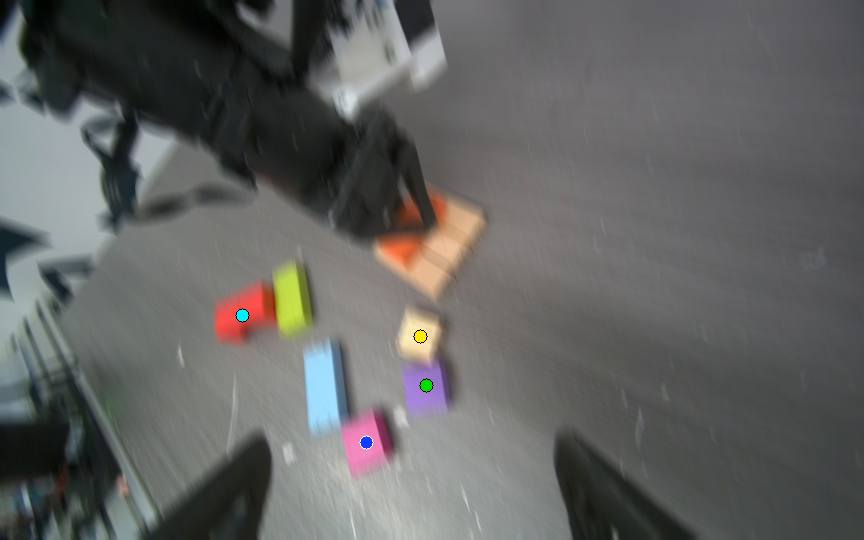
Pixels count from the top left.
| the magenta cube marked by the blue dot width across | 0.034 m |
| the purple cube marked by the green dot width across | 0.032 m |
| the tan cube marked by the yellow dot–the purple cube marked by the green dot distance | 0.034 m |
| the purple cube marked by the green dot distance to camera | 0.215 m |
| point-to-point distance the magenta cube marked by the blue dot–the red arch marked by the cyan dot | 0.166 m |
